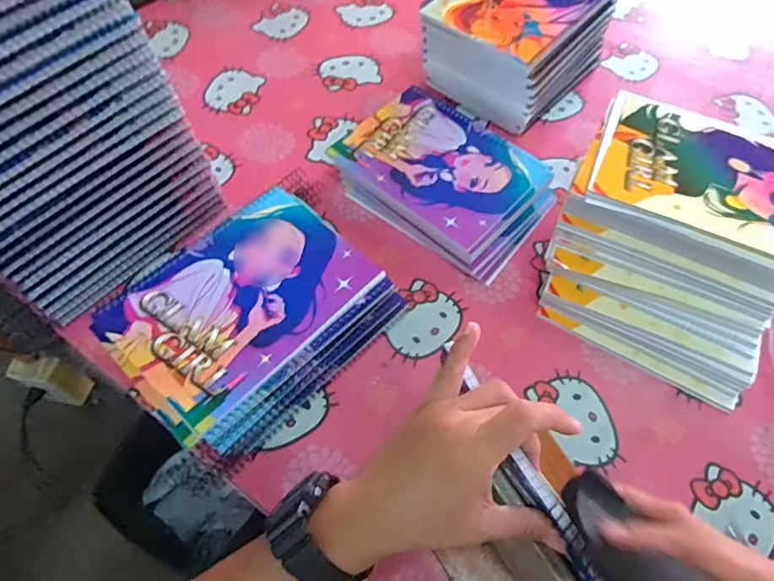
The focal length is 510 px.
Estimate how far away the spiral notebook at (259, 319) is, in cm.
44.3
